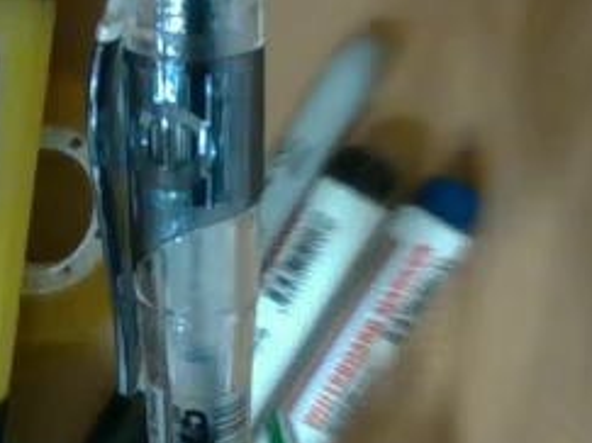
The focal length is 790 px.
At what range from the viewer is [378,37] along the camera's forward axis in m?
0.173

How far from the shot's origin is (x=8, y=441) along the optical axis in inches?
6.78

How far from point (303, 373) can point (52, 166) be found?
0.069m

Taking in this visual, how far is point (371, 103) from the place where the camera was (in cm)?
17.5

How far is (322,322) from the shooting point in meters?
0.168

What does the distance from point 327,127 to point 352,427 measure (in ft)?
0.228

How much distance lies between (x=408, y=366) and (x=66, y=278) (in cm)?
8.0

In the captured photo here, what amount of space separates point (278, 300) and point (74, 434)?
5.7 cm

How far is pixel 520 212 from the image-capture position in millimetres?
170

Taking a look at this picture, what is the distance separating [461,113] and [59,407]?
0.363 ft

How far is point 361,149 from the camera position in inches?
6.76

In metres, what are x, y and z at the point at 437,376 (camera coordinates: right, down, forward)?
(0.032, 0.036, 0.186)

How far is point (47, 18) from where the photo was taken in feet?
0.448

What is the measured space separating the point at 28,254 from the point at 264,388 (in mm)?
57

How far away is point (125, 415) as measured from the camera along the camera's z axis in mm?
168

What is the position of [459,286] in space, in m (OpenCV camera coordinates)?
(0.036, 0.015, 0.183)

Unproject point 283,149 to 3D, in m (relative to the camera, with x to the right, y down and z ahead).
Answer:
(-0.003, -0.015, 0.171)

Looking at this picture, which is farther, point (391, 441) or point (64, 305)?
point (391, 441)

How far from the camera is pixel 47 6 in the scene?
136mm
